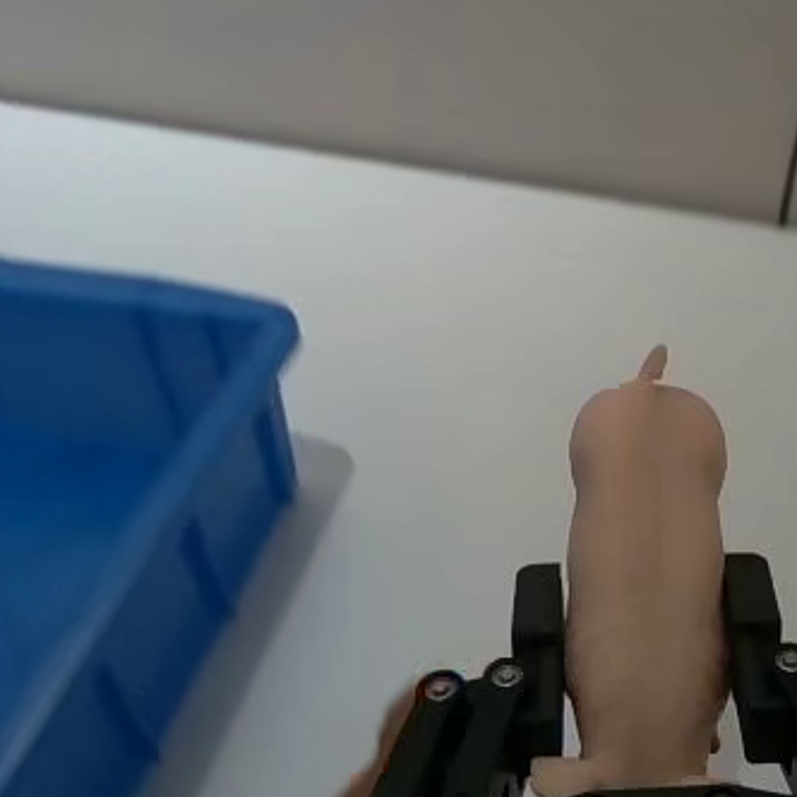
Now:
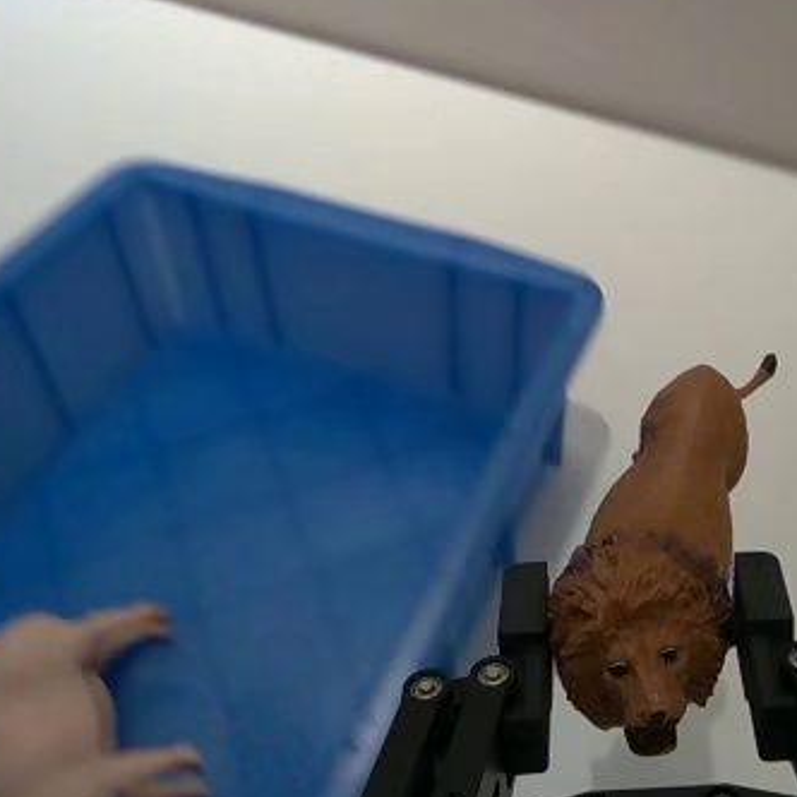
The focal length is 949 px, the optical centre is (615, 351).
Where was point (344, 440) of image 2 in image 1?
[56, 507]
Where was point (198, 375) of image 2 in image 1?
out of view
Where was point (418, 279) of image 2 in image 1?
[110, 327]
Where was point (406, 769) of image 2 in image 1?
on the gripper
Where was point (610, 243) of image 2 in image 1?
[365, 278]
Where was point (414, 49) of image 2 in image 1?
[167, 108]
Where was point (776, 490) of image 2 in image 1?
[523, 501]
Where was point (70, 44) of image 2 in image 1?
out of view
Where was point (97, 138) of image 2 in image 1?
out of view
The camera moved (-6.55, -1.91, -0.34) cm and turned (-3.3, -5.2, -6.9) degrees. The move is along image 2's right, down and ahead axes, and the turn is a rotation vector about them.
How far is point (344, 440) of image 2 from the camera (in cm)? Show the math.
In image 1: (56, 507)
Lens distortion: small
Corrected for the turn = (56, 507) rotated by (3.3, 5.2, 6.9) degrees = (159, 386)
Shift in x = 159 - 344 = -185 px
Pixels from centre = 159 - 615 = -456 px
Depth = (focal length * move right - pixels from centre * move ahead) / shift = (949 * (-6.55) - (-456) * (-0.34)) / (-185) = (-6215.95 - 155.04) / (-185) = -6370.99 / (-185) = 34.4 cm
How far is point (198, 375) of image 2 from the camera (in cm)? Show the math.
In image 1: out of view, so can't triangulate
Estimated depth: about 34.9 cm
